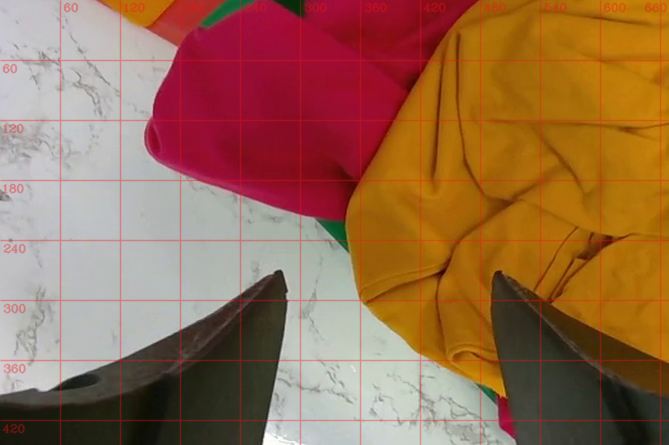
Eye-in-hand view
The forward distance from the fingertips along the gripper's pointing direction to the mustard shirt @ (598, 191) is 6.6 centimetres.
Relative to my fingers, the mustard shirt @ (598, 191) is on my right.
